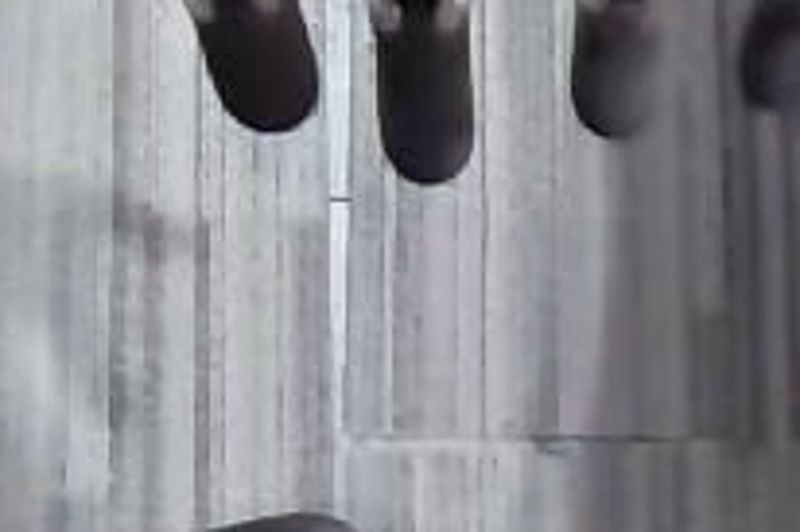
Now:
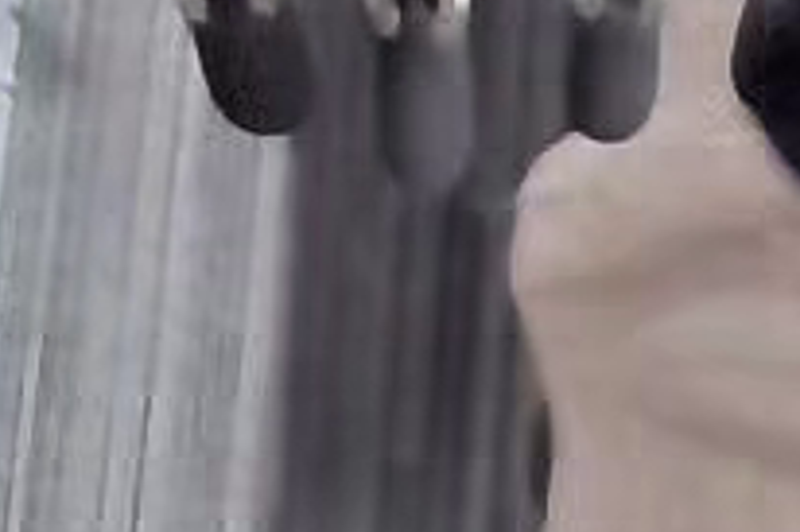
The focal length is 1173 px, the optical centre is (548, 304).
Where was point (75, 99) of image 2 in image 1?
out of view
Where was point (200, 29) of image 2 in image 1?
on the gripper
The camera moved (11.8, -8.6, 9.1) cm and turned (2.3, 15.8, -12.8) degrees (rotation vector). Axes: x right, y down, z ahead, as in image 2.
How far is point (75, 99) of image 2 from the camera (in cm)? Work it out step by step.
Same point in image 1: out of view, so can't triangulate
Estimated depth ≈ 59.7 cm
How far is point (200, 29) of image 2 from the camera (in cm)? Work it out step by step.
Same point in image 1: it moves with the camera, so can't triangulate
Estimated depth ≈ 14.5 cm
